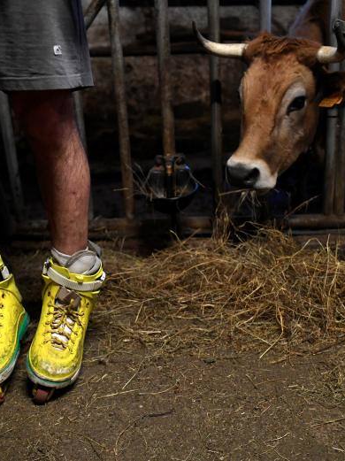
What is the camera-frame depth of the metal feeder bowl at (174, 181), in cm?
269.7
